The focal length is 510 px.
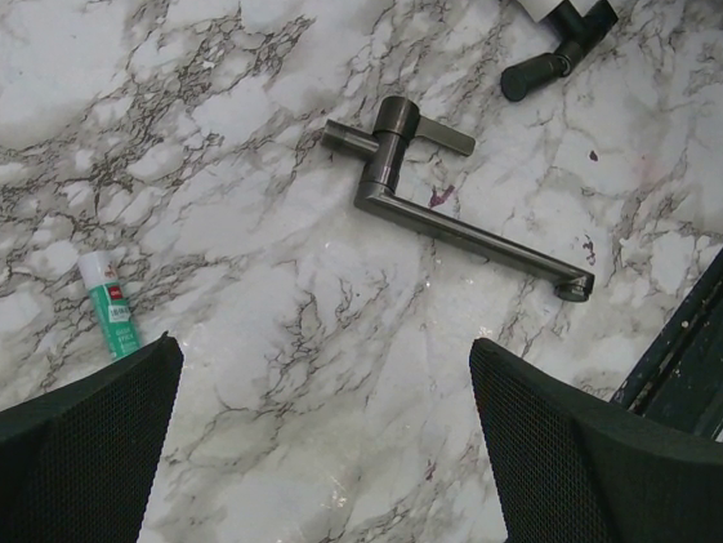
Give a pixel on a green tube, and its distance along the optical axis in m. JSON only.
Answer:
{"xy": [107, 312], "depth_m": 0.308}

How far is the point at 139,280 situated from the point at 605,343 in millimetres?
355

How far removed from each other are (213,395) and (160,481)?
63 mm

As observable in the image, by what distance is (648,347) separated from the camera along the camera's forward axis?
41.6 centimetres

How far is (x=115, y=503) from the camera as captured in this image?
10.5 centimetres

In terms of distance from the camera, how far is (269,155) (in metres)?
0.370

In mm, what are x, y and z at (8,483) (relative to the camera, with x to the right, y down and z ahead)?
(-52, 31, 72)

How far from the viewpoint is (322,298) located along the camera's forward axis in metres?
0.360

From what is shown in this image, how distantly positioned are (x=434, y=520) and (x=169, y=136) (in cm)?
33.0

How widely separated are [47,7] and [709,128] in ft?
1.822

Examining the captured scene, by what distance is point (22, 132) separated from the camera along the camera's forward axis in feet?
1.094

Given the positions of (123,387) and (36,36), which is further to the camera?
(36,36)

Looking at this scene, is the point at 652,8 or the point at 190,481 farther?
the point at 652,8

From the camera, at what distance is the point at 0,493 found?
70mm

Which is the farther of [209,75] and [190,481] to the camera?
[209,75]

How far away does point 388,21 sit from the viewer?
0.412 meters

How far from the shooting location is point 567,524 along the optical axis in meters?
0.087

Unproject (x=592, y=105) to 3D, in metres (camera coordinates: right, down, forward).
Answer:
(0.199, -0.144, 0.444)
